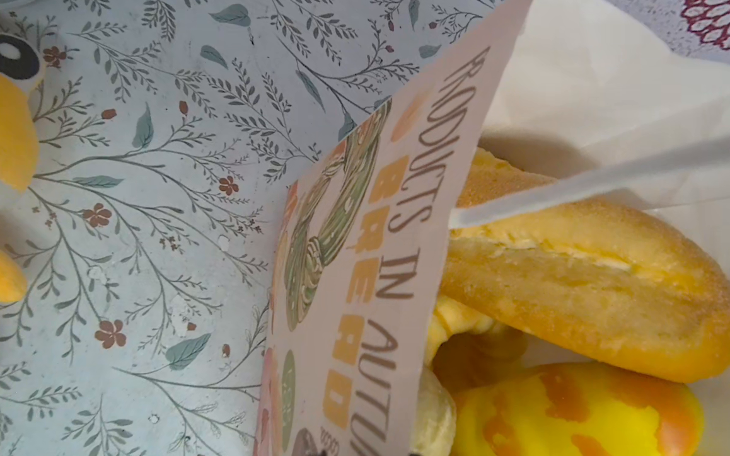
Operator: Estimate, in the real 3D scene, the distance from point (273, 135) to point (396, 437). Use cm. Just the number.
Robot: 30
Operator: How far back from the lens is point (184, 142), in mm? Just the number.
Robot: 323
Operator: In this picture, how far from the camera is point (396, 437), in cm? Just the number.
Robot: 9
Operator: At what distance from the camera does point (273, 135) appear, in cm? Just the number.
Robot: 35
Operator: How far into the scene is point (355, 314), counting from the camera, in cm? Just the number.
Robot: 12
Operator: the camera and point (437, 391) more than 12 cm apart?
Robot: yes
